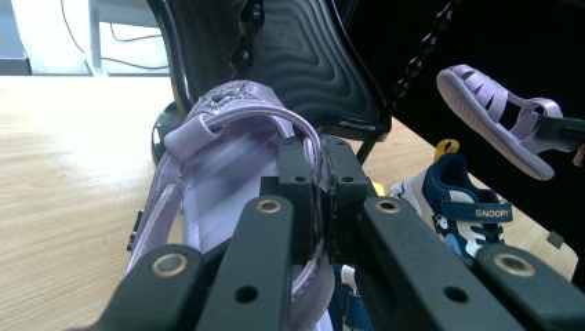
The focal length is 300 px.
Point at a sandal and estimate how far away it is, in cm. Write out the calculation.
Location: (476, 97)
Edges: (454, 66), (552, 148)
Apparent size = √((552 - 454)² + (148 - 66)²) = 128 px
Real size ≈ 14.0 cm
Distance from the camera = focal length · real size / apparent size = 300 · 14.0 / 128 = 32.8 cm
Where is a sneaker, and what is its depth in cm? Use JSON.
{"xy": [460, 208], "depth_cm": 33.0}
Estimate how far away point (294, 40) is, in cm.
36.1
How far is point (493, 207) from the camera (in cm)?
31.9
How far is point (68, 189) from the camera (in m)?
0.282
